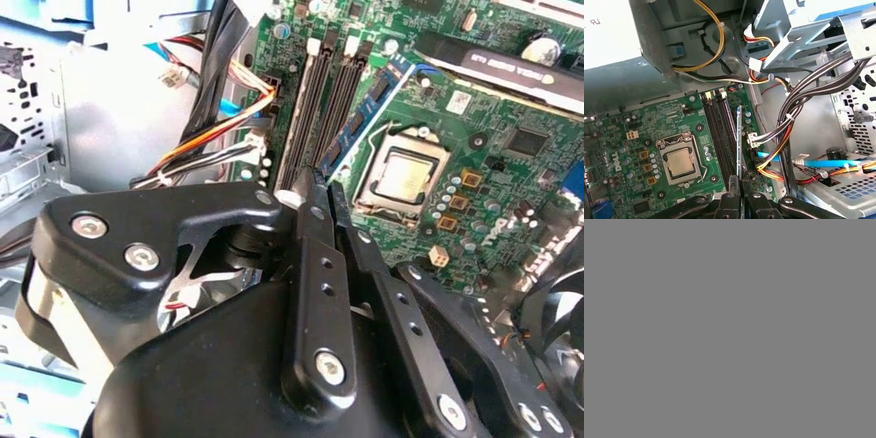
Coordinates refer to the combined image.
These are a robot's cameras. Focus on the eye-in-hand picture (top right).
Is the point at column 785, row 12 farther from the camera than the CPU socket at column 680, row 163, or is it the other way around? -> the CPU socket at column 680, row 163
How far off is the point at column 785, row 12 from the CPU socket at column 680, row 163? -> 22.9 centimetres
which one closer to camera, the point at column 797, row 192 or the point at column 739, row 37? -> the point at column 797, row 192
What's farther from the viewpoint: the point at column 624, row 51 or the point at column 671, row 38? -> the point at column 671, row 38
Please compare the point at column 605, row 22 and the point at column 849, row 137 and say which is nearer to the camera. -> the point at column 605, row 22
Tell me the distance between the point at column 797, row 192 and the point at column 739, row 37. -> 23.0 centimetres
